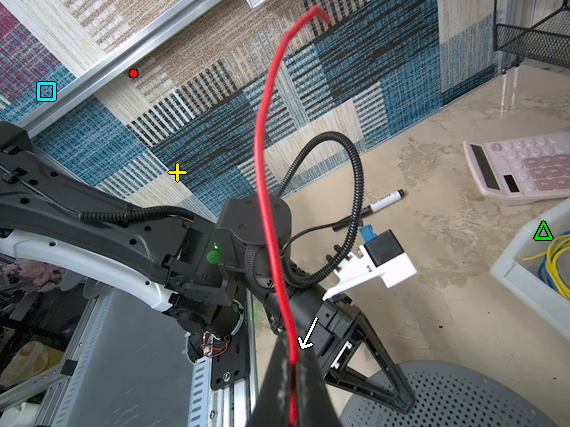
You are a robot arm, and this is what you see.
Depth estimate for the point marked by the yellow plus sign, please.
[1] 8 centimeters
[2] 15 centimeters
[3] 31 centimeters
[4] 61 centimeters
4
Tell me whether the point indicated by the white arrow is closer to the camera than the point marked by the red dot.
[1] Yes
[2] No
1
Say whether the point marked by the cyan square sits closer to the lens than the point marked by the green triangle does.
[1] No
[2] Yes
1
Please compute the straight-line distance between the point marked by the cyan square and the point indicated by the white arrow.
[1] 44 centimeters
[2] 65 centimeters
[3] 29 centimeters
2
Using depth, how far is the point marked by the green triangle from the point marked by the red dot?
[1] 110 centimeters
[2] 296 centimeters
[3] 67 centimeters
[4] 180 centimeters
3
